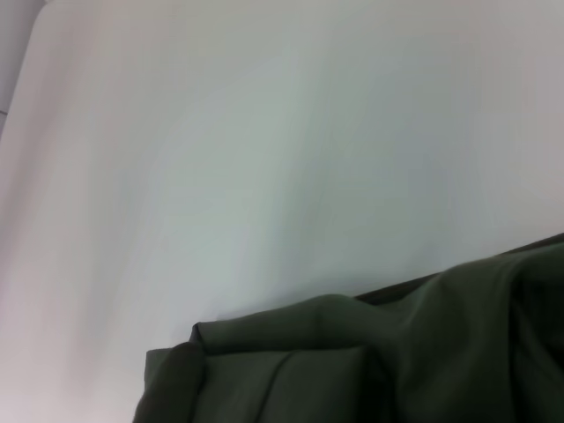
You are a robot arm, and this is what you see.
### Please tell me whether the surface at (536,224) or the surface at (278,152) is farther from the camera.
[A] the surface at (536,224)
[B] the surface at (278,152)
B

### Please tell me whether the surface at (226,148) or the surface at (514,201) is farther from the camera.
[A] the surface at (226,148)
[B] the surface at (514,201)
A

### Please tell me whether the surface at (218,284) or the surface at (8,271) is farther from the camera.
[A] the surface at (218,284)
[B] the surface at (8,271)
B

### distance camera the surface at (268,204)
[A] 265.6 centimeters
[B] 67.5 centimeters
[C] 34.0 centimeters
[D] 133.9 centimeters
C

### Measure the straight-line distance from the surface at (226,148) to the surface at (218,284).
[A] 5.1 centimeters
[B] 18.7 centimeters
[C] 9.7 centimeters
C

